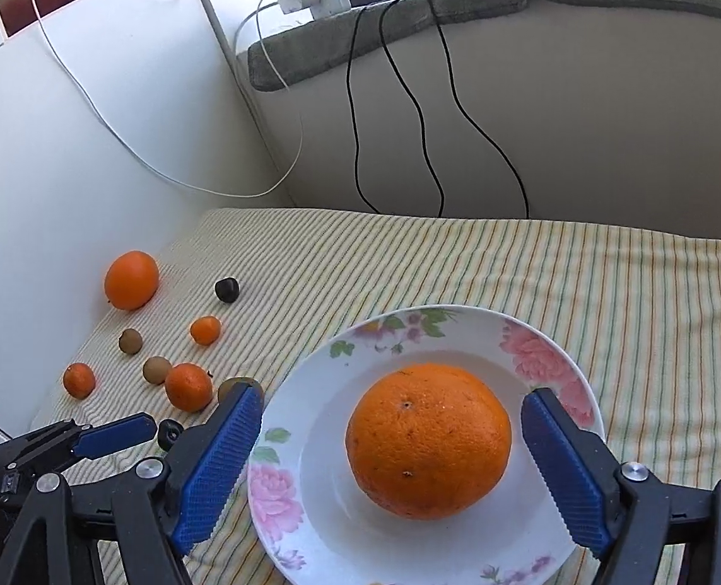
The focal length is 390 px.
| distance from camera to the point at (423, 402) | 15.2 cm |
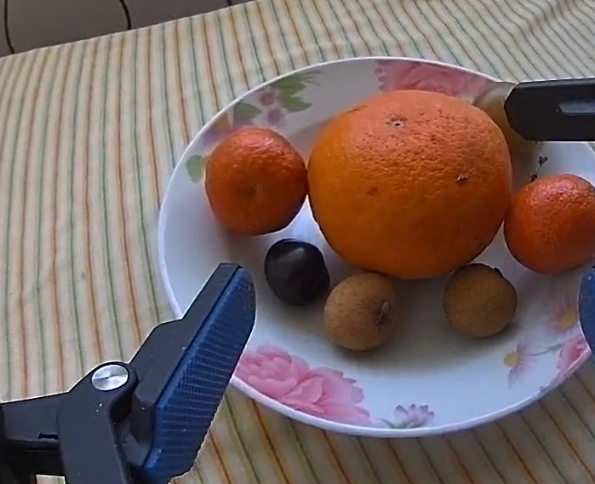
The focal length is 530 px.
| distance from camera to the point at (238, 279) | 11.6 cm |
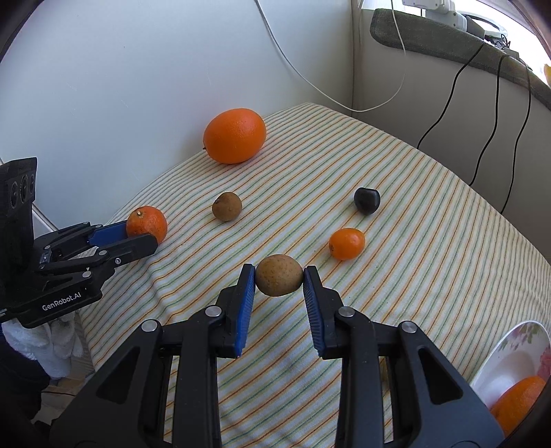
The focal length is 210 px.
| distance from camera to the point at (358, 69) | 34.9 cm |
